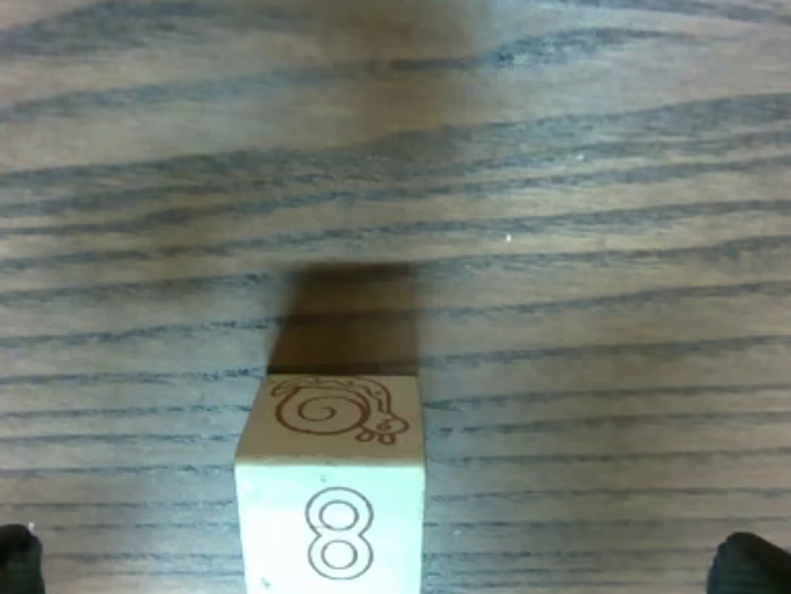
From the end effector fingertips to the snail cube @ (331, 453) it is 0.020 meters.
